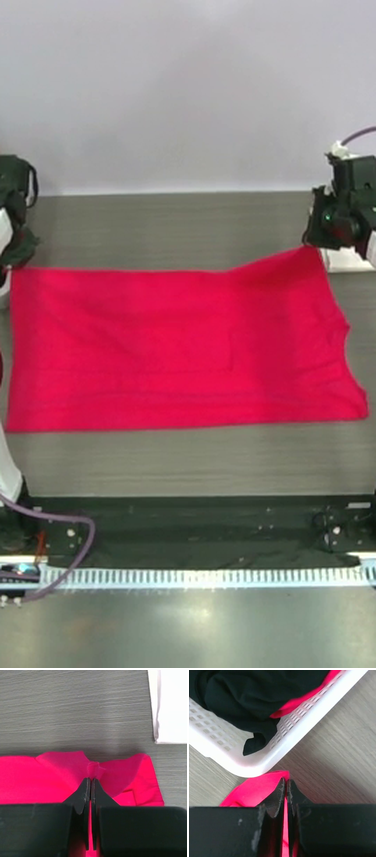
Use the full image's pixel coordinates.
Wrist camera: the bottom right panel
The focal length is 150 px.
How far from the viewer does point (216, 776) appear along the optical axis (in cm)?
30.1

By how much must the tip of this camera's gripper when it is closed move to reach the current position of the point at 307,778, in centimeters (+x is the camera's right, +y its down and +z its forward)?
(4.3, 1.0, 14.1)

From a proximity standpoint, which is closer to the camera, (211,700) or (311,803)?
(311,803)

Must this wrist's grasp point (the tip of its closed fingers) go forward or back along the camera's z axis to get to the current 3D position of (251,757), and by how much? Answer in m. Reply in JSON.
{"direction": "forward", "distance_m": 0.039}

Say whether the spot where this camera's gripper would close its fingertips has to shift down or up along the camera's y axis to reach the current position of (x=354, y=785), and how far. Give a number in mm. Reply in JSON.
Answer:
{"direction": "down", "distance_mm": 24}

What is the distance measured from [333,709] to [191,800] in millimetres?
326

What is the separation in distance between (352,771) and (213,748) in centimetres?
23.5

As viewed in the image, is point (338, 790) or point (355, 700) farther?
point (338, 790)

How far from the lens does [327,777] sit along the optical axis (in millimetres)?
287

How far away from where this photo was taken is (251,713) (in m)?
0.19

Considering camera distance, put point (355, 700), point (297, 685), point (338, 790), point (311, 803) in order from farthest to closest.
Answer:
point (338, 790), point (355, 700), point (297, 685), point (311, 803)

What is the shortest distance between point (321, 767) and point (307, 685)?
0.15m

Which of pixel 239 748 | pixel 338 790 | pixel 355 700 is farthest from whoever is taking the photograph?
pixel 338 790

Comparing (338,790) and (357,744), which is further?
(338,790)

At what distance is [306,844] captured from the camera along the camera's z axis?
0.03 meters

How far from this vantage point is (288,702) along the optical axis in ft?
0.59

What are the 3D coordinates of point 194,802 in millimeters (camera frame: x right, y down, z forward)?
(-180, 80, 322)

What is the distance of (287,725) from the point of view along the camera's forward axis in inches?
7.15

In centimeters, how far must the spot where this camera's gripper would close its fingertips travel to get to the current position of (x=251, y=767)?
5.2

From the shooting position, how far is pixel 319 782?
29.1 centimetres

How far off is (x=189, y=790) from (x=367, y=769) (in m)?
0.35

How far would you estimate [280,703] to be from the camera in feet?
0.59

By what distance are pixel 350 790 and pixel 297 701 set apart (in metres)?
0.21

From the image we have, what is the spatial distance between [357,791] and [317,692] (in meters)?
0.21

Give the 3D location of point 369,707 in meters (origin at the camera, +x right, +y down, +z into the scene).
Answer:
(0.146, -0.093, 0.247)

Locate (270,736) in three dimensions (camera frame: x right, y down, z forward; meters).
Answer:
(-0.014, -0.033, 0.183)

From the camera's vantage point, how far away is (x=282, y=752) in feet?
0.55
